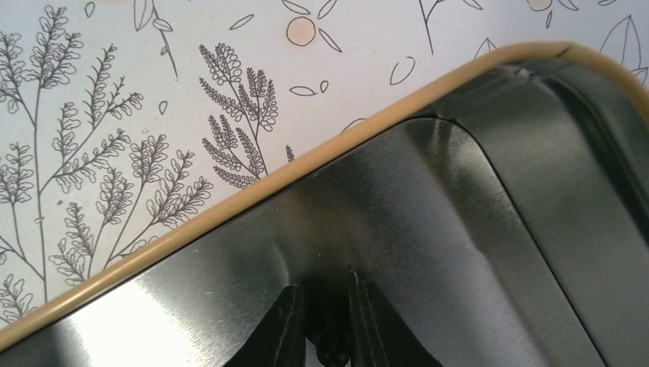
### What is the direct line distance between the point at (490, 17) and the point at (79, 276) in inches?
~6.0 inches.

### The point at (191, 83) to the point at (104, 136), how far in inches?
~1.3 inches.

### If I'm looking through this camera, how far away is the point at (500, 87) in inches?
~4.0 inches.

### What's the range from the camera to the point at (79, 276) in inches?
~4.0 inches.

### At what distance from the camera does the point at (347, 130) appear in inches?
~4.0 inches.

